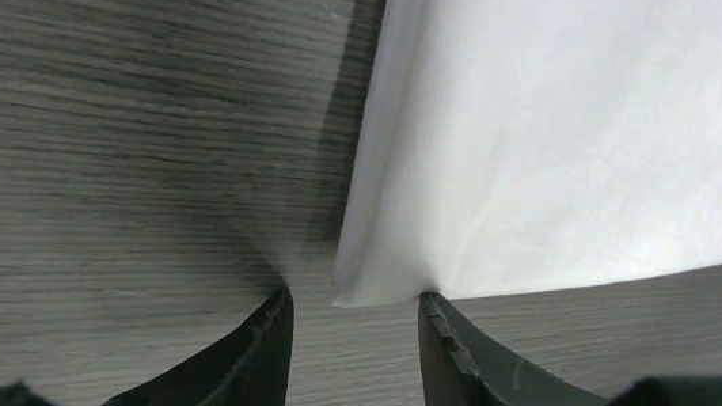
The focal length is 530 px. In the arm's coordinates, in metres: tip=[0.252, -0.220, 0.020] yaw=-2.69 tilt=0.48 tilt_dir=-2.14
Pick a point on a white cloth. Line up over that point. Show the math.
White cloth: pixel (584, 113)
Going straight down, the gripper lands at: (358, 300)
Error right in the image ≈ 0.062 m
Error up in the image ≈ 0.048 m
Image right, in the arm's axes = (cos(yaw), sin(yaw)) = (cos(-2.69), sin(-2.69)) = (-0.900, -0.436)
Image up, in the arm's axes = (-sin(yaw), cos(yaw)) = (0.436, -0.900)
Move = error right × image right + error up × image up = 0.062 × (-0.900, -0.436) + 0.048 × (0.436, -0.900) = (-0.035, -0.070) m
Goal = tip + move = (0.252, -0.220) + (-0.035, -0.070) = (0.217, -0.290) m
Distance to move = √((-0.035)² + (-0.070)²) = 0.078 m
Lined up to begin with (within 0.02 m)? 0.078 ≥ 0.02, so no
